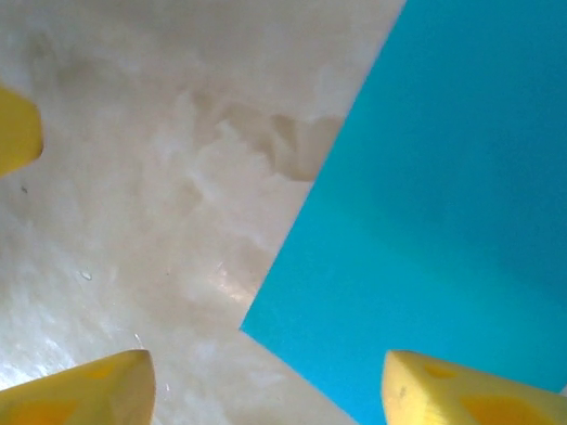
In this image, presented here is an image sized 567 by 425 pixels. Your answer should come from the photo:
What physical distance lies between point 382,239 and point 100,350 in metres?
0.14

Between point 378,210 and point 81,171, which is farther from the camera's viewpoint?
point 81,171

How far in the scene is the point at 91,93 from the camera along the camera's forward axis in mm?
187

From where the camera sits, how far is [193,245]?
6.94 inches

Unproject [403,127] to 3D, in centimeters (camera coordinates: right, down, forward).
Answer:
(4.0, -2.8, 14.2)

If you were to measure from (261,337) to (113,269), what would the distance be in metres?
0.08

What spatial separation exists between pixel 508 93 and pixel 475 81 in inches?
0.40

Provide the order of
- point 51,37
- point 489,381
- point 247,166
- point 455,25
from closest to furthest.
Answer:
point 489,381 → point 455,25 → point 247,166 → point 51,37

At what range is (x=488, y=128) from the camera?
0.13 metres

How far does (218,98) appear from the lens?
0.17 m

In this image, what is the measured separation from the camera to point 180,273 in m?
0.18

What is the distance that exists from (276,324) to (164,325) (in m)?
0.05

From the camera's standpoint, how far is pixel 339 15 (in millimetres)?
145

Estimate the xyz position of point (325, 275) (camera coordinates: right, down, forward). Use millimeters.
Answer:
(15, 23, 157)

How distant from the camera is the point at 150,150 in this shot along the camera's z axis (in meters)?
0.18

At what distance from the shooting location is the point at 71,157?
0.20 m

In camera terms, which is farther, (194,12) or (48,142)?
(48,142)

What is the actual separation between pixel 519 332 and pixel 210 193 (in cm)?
11.8

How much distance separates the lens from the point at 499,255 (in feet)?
0.45

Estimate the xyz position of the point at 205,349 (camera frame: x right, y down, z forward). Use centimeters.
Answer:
(-3.3, 5.8, 18.0)

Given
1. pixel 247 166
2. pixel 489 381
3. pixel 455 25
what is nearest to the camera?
pixel 489 381

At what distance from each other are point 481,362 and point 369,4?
123 millimetres

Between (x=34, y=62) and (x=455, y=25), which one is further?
(x=34, y=62)
